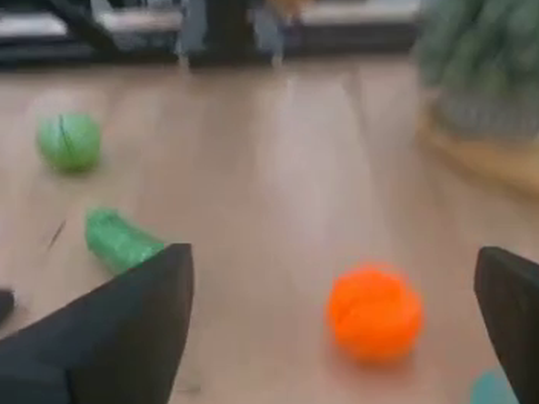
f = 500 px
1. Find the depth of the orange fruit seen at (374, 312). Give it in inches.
10.2in
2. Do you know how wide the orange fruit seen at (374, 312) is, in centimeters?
5.0cm
